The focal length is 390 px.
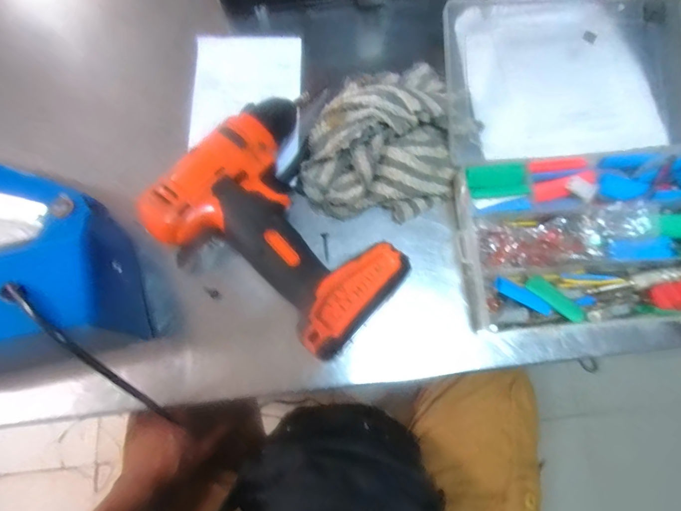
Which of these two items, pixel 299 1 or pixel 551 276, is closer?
pixel 551 276

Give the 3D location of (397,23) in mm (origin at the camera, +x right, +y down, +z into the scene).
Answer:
(56, -229, 381)

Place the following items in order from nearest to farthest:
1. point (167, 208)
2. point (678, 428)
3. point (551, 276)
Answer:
point (167, 208), point (551, 276), point (678, 428)

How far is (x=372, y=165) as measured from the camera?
0.304 meters

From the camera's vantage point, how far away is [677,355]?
0.945m

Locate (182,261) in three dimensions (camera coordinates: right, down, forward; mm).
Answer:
(-129, 5, 315)

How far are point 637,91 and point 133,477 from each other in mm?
607

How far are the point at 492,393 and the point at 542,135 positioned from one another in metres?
0.320

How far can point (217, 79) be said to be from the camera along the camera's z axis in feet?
1.141

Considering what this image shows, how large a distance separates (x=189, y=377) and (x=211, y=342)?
30 mm

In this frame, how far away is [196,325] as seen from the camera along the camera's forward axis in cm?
30.8

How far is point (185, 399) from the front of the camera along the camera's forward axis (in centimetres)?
29.1

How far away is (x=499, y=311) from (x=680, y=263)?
0.448 feet

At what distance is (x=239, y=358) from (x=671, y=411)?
1.156 metres

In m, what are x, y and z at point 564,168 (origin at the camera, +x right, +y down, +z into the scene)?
(0.167, -0.065, 0.287)

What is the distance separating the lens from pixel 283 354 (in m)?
0.298

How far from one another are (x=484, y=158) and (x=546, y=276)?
0.351 ft

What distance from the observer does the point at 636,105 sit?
0.320 metres

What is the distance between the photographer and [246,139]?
0.292m

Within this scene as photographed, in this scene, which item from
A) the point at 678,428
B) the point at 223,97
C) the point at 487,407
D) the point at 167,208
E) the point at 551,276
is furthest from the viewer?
the point at 678,428

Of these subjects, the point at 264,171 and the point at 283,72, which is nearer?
the point at 264,171

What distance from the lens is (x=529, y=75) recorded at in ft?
1.117

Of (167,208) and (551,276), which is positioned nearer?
(167,208)
